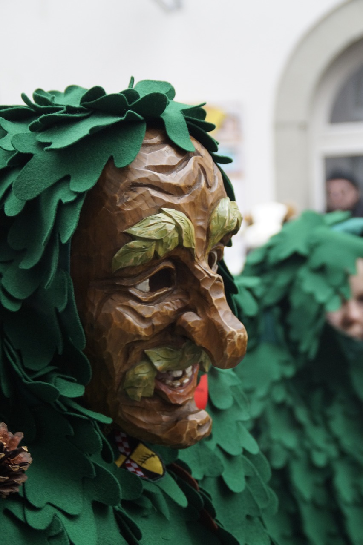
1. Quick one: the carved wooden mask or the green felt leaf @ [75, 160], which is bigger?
the carved wooden mask
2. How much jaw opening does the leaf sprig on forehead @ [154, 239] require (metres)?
approx. 0.035 m
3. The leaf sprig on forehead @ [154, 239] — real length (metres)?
approx. 0.076 m
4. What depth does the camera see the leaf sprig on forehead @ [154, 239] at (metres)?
approx. 0.949 m
